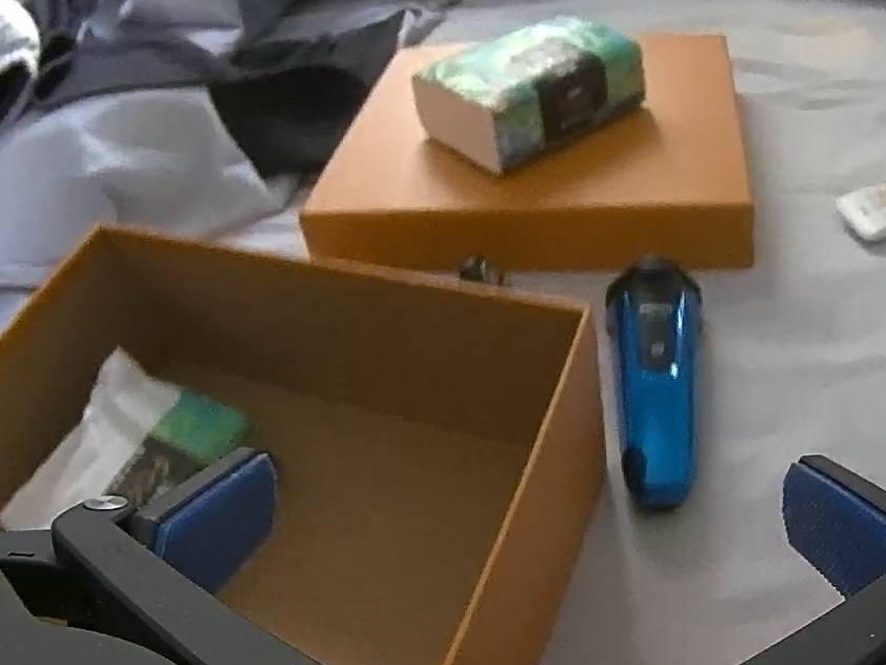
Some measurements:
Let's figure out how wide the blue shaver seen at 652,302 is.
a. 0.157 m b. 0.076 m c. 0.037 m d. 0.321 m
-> c. 0.037 m
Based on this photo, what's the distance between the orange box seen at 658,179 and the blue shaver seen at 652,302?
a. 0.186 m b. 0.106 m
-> b. 0.106 m
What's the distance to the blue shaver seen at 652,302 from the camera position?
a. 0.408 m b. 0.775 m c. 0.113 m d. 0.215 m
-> a. 0.408 m
